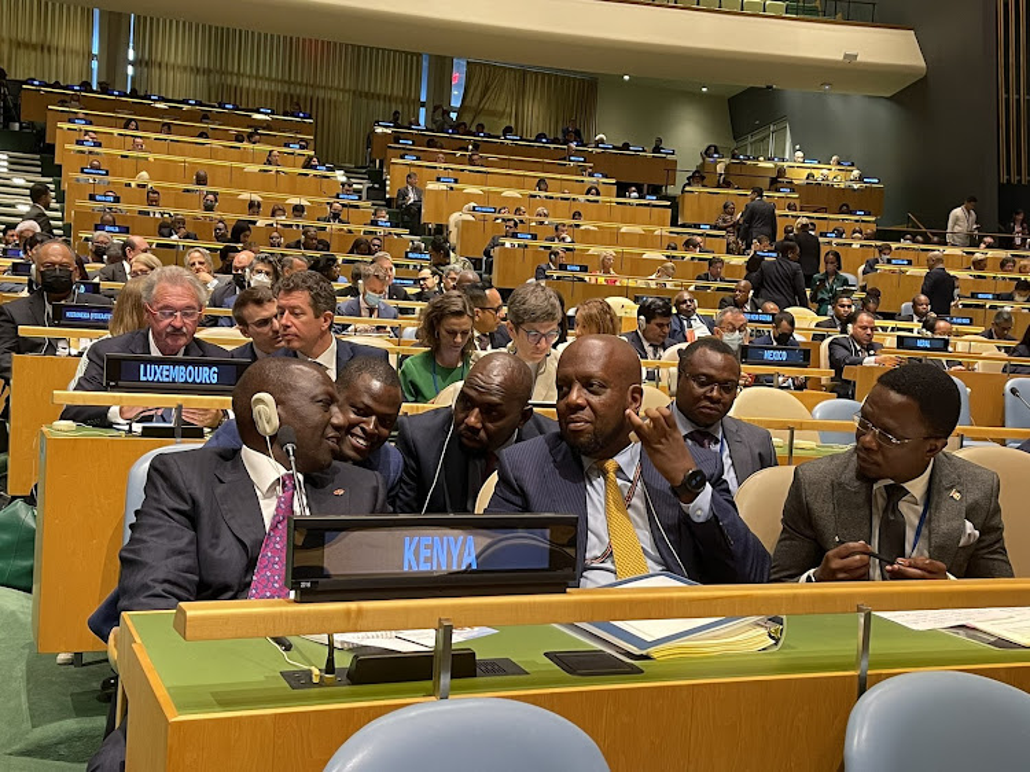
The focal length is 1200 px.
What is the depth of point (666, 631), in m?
1.834
